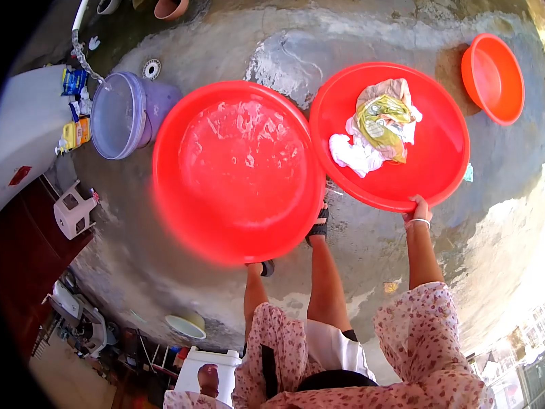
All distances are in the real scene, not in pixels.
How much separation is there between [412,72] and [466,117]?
1.553 ft

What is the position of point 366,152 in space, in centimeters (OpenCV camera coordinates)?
(31.8, -17.8, 65.1)

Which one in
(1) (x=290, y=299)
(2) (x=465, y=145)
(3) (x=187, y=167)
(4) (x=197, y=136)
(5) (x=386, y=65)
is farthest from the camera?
(1) (x=290, y=299)

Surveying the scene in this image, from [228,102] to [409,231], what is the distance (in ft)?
2.390

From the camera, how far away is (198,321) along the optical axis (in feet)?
4.806

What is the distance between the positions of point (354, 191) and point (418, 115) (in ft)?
1.492

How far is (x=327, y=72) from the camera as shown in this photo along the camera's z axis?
2.186ft

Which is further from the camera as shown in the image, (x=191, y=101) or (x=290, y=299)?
(x=290, y=299)

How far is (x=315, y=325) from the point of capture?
497 millimetres

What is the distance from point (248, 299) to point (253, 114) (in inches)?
28.56

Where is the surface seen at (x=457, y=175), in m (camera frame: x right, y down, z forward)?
(0.514, -0.085, 0.419)

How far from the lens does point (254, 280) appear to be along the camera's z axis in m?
0.897

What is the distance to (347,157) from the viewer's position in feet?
2.153

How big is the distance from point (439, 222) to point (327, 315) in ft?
2.782

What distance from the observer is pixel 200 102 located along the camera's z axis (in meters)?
0.689

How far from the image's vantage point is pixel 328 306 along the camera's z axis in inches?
20.55

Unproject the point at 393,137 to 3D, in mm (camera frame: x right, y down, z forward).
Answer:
(370, -213, 553)

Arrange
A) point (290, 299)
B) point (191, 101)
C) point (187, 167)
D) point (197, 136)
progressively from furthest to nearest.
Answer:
1. point (290, 299)
2. point (187, 167)
3. point (197, 136)
4. point (191, 101)

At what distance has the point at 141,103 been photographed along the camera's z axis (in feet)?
1.694

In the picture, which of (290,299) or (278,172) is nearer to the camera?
(278,172)

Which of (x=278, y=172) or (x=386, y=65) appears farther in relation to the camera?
(x=278, y=172)

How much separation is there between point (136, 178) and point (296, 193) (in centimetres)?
82.6

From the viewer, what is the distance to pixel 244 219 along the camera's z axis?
0.975 m
